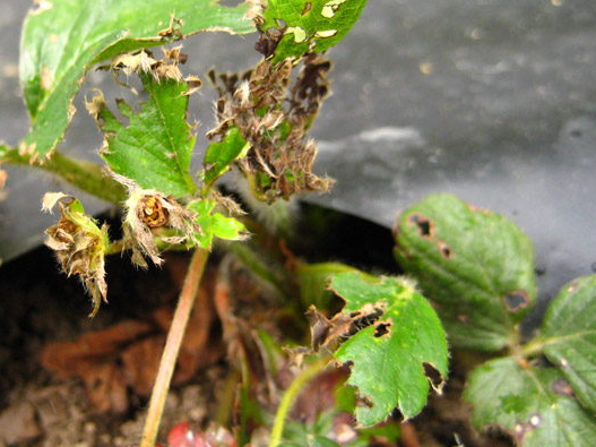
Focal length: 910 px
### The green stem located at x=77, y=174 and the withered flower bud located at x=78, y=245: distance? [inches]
2.1 inches

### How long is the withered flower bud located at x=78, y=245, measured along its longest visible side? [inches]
0.9 inches

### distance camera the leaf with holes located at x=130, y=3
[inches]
8.7 inches

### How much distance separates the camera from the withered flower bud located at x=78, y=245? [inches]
6.8 inches

